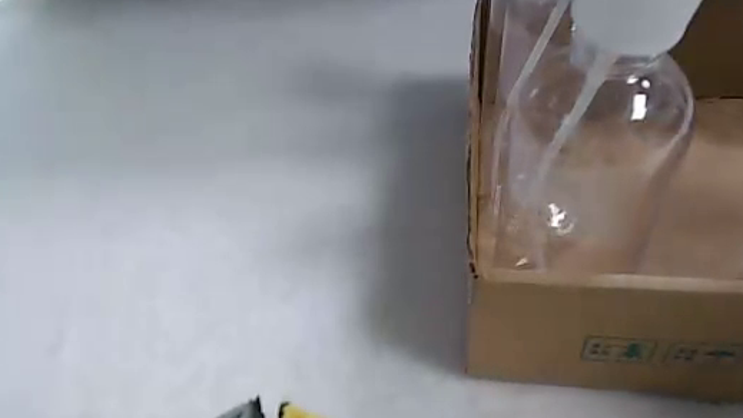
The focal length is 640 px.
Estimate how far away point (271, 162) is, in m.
0.299
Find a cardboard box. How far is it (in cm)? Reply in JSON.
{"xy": [657, 334], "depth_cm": 17.7}
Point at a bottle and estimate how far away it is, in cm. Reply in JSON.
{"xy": [590, 148], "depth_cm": 16.2}
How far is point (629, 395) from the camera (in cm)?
20.7
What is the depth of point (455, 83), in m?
0.316
